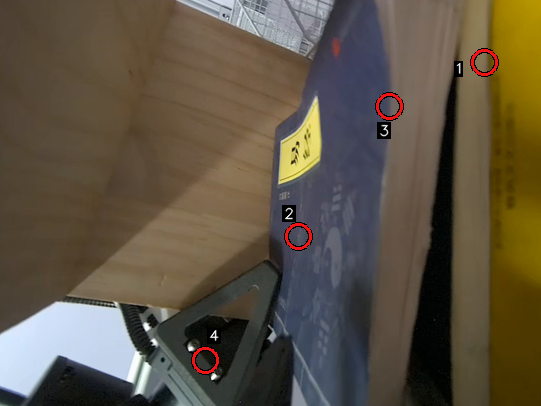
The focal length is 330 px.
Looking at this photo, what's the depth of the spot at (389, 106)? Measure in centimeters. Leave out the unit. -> 6.5
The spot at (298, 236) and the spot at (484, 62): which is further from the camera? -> spot at (298, 236)
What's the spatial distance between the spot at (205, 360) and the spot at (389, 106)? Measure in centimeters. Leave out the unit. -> 19.7
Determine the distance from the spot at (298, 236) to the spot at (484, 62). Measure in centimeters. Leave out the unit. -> 10.7
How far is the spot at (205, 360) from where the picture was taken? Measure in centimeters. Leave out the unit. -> 22.0
